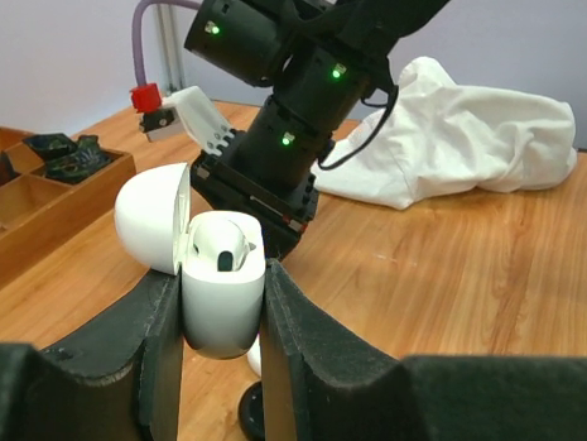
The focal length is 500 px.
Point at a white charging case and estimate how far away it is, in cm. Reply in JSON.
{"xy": [221, 301], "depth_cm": 11.0}
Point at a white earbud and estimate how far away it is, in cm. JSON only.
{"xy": [221, 244], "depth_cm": 12.5}
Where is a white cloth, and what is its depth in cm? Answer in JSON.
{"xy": [451, 137], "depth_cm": 52.7}
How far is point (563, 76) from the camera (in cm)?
63.5
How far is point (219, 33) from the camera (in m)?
0.314
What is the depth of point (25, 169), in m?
0.614
